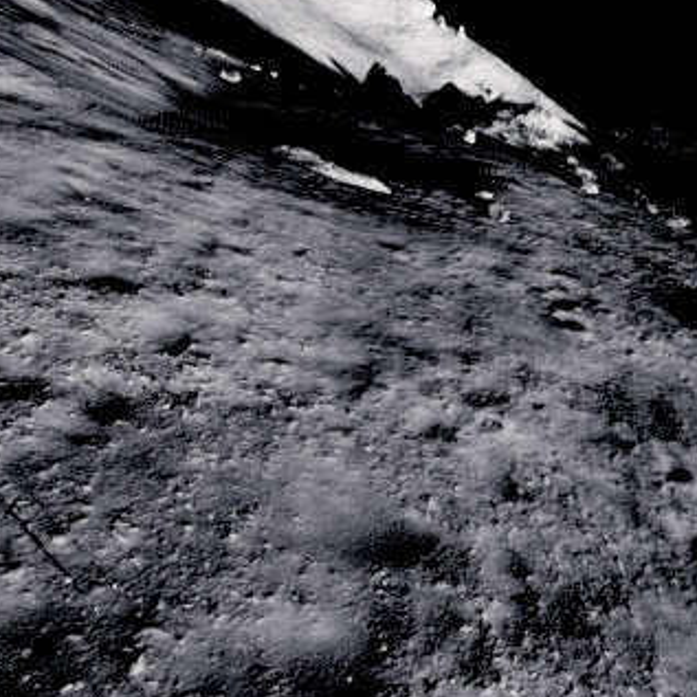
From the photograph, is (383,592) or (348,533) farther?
(348,533)

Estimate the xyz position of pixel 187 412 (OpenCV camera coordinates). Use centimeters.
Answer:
(-147, 55, 682)

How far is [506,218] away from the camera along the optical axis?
63.0 ft

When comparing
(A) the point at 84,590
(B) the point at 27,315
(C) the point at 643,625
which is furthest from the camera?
(C) the point at 643,625

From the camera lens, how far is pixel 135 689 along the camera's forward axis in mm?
4417

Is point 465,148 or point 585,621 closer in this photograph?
point 585,621

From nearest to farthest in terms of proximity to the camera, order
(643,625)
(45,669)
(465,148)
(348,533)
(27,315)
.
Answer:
(45,669) < (348,533) < (27,315) < (643,625) < (465,148)

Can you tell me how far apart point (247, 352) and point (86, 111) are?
21.3 ft

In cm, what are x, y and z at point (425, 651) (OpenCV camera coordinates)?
(61, 227, 564)

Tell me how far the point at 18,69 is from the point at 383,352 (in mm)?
7942

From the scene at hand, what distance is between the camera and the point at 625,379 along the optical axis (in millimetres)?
13678

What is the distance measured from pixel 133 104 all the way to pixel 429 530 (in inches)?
441

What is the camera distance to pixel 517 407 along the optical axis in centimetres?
1030

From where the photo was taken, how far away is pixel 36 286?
7157mm

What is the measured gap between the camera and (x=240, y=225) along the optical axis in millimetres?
11056

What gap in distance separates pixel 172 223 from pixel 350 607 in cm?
615

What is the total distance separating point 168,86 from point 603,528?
52.9 feet

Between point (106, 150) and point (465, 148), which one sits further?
point (465, 148)

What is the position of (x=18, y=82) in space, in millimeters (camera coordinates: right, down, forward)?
(-5314, -4365, 11446)

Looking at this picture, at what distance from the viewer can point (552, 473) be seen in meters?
9.23

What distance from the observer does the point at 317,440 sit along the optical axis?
24.0 ft

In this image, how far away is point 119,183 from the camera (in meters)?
10.1

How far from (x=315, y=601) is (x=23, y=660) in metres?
1.99
